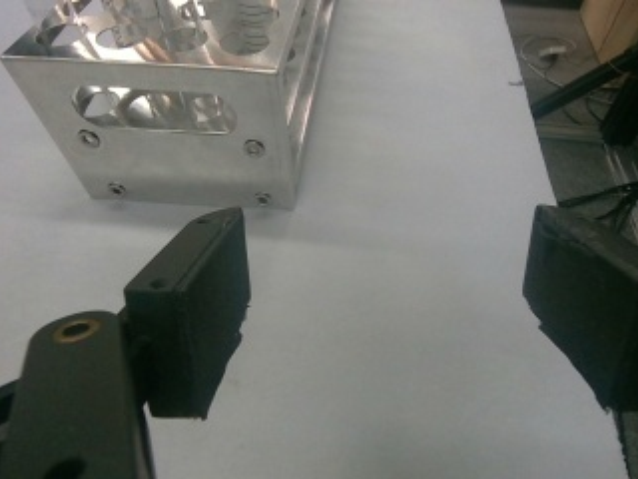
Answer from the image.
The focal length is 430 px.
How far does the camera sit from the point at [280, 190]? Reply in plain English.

Maybe 20.1cm.

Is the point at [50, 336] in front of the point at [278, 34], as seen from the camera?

Yes

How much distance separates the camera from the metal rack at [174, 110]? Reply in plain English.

That's 17.8cm.

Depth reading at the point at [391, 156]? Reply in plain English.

Estimated at 23.5cm.

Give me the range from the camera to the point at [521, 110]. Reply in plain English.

25.8cm or so.

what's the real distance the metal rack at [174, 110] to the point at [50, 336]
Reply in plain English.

About 12.8cm apart.

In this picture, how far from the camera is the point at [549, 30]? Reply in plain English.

Roughly 174.3cm from the viewpoint.

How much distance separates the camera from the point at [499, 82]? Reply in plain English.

Estimated at 27.9cm.

